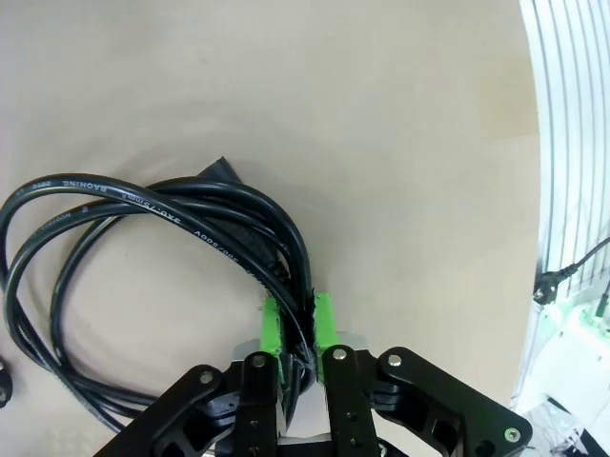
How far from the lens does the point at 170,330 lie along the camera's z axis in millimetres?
157

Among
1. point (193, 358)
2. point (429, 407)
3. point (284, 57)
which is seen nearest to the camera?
point (429, 407)

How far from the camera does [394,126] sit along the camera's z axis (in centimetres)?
14.0

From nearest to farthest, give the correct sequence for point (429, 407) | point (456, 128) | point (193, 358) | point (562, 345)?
point (429, 407), point (456, 128), point (193, 358), point (562, 345)

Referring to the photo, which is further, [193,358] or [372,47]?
[193,358]

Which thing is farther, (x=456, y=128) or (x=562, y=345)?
(x=562, y=345)

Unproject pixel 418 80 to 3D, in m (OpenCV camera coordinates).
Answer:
(0.049, -0.066, 0.134)

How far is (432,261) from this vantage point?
166 millimetres

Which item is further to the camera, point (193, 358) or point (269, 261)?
point (193, 358)

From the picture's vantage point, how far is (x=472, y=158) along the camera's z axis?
0.150 m

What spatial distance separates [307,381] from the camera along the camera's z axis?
0.540 feet

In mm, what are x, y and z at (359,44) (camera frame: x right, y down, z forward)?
(22, -77, 126)

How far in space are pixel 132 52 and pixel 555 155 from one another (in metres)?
0.411

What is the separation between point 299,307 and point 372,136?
0.256 feet

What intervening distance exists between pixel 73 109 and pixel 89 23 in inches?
1.48

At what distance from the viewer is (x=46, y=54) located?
10.4 centimetres

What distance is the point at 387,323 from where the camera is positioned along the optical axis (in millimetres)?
175

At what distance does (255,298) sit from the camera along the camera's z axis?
158 millimetres

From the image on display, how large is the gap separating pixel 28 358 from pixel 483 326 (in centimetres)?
28.2

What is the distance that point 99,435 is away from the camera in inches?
7.06

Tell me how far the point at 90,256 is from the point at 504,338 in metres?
0.248

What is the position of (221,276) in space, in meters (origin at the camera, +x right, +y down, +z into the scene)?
(-0.038, 0.019, 0.151)

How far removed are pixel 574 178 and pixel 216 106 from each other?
42.2cm
